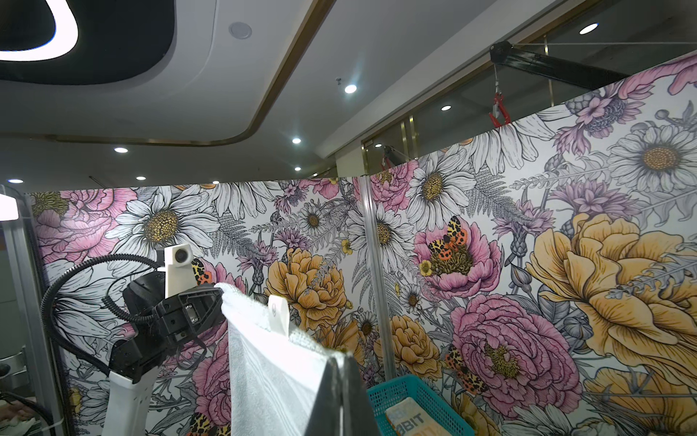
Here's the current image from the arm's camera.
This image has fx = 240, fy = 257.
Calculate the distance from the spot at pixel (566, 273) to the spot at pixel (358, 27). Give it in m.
Approximately 1.975 m.
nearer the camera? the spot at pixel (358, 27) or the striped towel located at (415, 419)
The striped towel located at (415, 419).
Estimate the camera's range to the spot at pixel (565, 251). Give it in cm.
Approximately 57.9 cm.
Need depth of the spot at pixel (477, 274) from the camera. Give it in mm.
Approximately 763 mm.
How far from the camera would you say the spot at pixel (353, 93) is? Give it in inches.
Approximately 101.6 in.
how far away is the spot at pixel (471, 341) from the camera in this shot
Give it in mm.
Approximately 808 mm.
